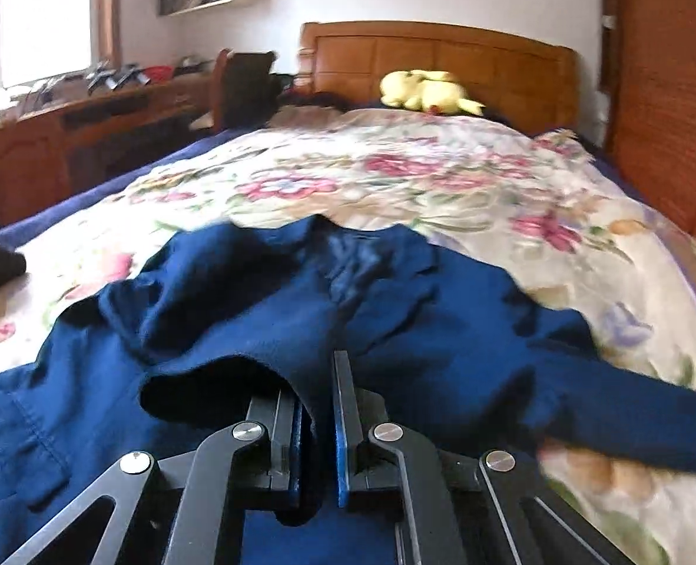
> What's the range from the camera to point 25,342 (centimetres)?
approx. 29.5cm
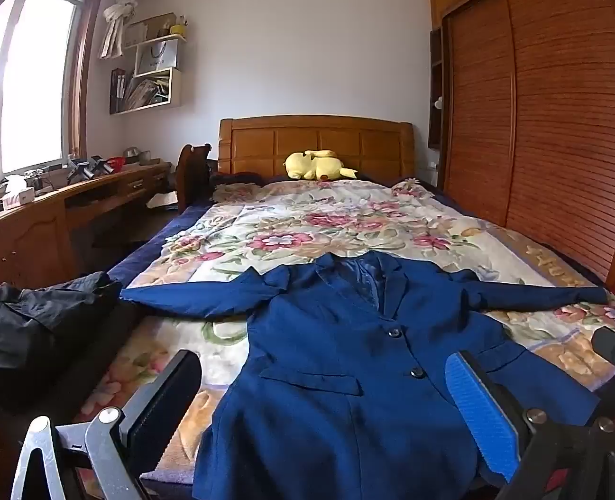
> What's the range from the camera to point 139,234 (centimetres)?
approx. 131.0cm
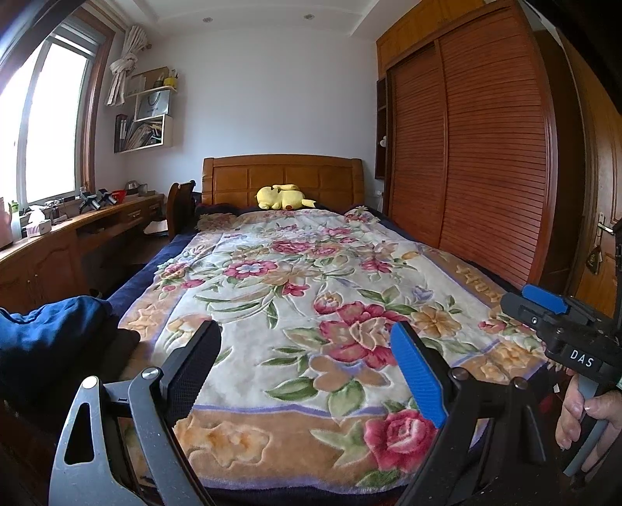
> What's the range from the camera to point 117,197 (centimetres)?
approx. 134.9cm
